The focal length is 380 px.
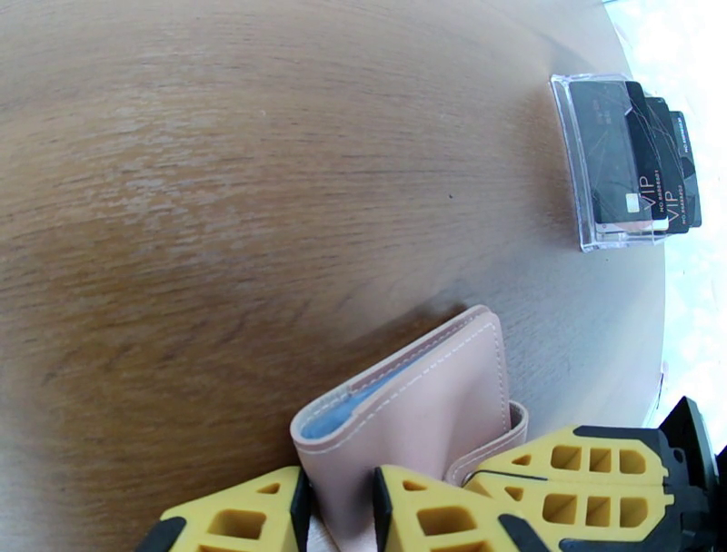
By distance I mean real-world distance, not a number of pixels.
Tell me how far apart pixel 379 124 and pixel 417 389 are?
0.071m

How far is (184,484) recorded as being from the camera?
7.2cm

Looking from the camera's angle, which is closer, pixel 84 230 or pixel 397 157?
pixel 84 230

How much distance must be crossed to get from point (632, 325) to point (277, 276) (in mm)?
324

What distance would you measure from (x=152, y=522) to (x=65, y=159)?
0.081 metres

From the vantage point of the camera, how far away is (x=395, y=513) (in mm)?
65

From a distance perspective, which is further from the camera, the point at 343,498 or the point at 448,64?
the point at 448,64

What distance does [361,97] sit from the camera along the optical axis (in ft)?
0.311

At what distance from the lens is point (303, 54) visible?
0.084 m

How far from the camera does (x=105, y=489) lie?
6.1 centimetres

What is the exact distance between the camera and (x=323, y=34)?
0.087 metres

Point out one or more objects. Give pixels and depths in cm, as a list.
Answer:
- pale pink card holder (426,399): 9.7 cm
- credit cards (636,155): 15.2 cm

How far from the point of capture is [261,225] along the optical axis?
3.20 inches

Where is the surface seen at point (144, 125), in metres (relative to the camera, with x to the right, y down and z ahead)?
(-0.042, -0.033, 0.065)

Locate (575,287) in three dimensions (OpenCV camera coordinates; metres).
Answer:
(0.119, 0.000, 0.174)

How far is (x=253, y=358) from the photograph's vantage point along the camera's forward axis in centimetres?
8.1

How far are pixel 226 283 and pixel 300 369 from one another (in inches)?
1.04

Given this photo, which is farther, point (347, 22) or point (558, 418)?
point (558, 418)
